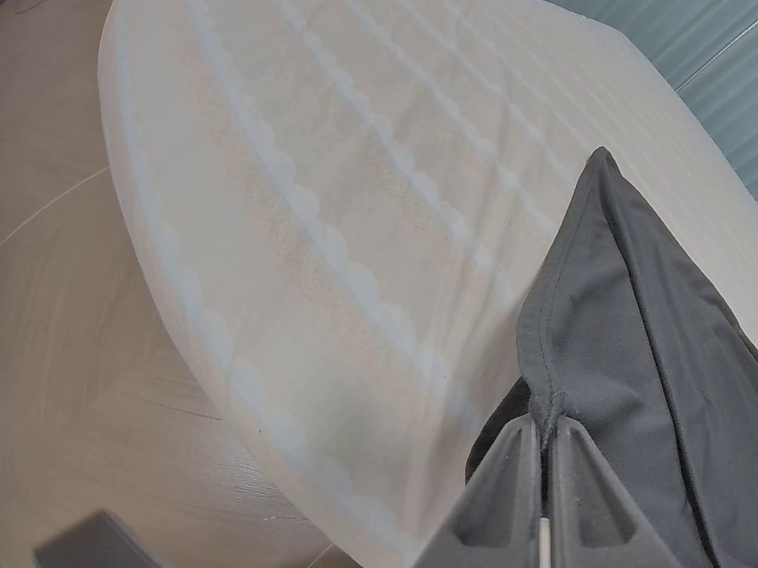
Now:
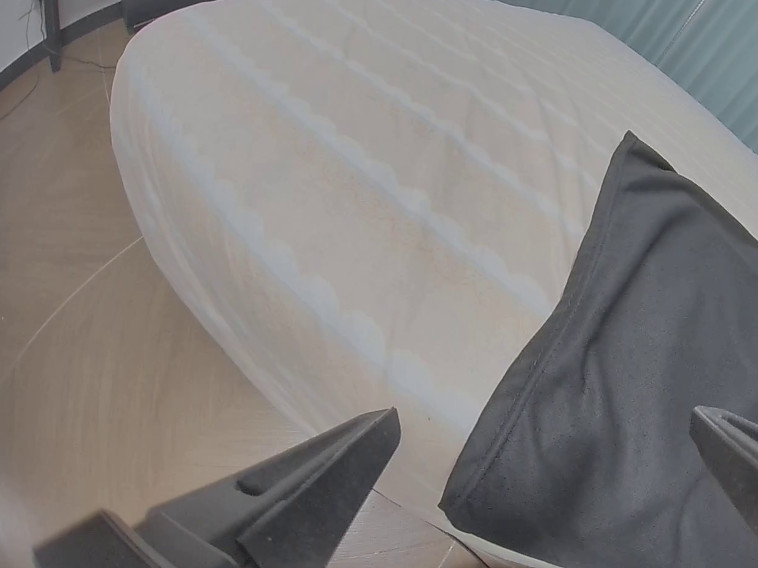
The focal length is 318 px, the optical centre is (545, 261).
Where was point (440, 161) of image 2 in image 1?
[352, 161]
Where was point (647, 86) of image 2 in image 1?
[655, 109]
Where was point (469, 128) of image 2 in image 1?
[404, 126]
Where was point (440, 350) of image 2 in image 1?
[278, 370]
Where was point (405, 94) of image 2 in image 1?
[349, 78]
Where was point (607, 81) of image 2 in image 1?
[608, 96]
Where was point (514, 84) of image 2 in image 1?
[487, 82]
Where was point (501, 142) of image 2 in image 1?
[437, 146]
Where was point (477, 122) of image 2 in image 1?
[417, 120]
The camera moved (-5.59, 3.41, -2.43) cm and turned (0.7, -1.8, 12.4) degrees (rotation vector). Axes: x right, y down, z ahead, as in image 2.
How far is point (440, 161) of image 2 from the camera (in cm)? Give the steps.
Same point in image 1: (352, 161)
Lens distortion: too large to triangulate
Depth by eye ≈ 20.6 cm
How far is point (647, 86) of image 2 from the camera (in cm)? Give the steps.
Same point in image 1: (655, 109)
Lens distortion: too large to triangulate
Depth by eye ≈ 74.3 cm
